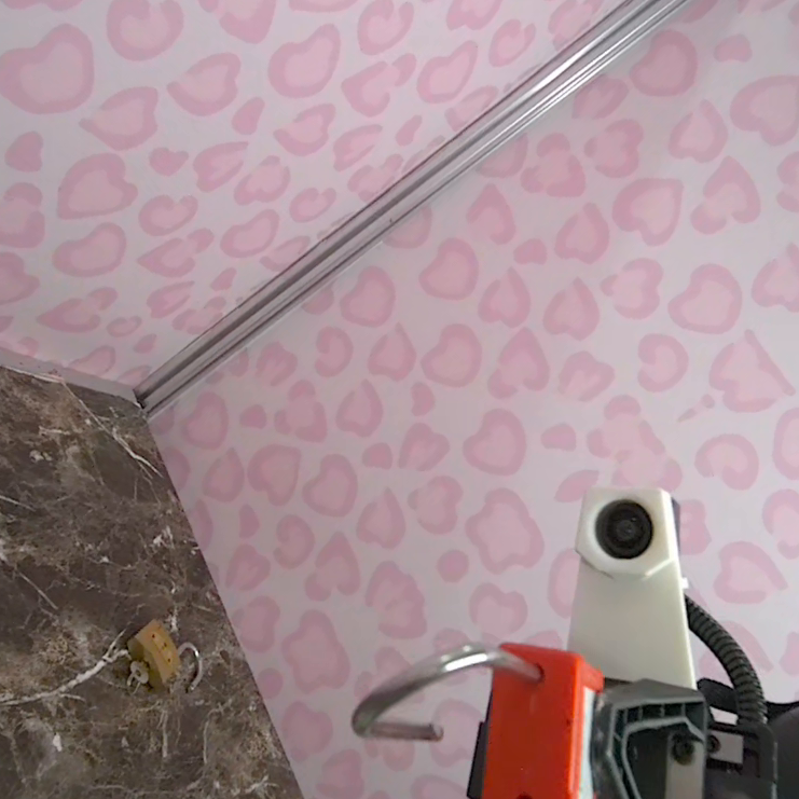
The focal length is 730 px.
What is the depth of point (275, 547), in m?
0.90
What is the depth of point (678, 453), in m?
0.76
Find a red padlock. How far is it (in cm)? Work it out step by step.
Pixel: (538, 741)
Opposite edges: (487, 741), (589, 750)
Size in pixels = sqrt((589 - 487)**2 + (750 - 741)**2) = 102 px
Physical size ~ 2.4 cm
Distance = focal length * physical size / size in pixels = 730 * 2.4 / 102 = 17.2 cm
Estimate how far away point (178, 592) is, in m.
0.77
